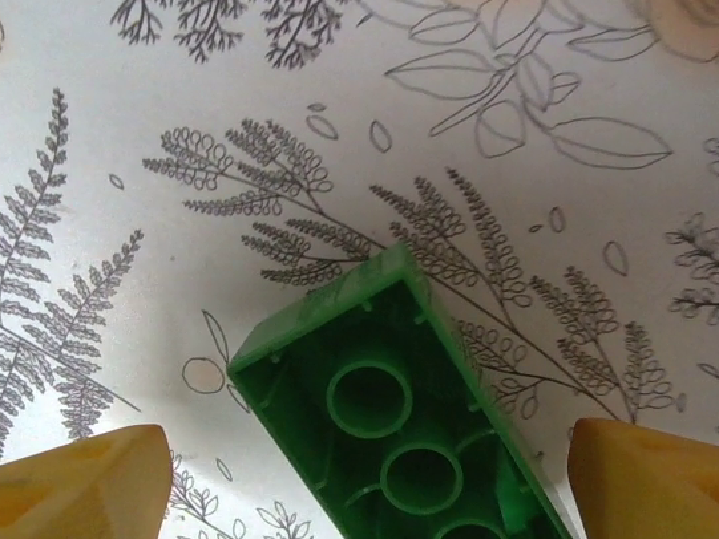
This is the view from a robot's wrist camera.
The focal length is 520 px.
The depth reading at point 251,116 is 9cm.
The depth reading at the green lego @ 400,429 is 8cm.
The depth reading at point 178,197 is 10cm.
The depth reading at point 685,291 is 9cm.
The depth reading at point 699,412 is 10cm.
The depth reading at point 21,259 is 10cm.
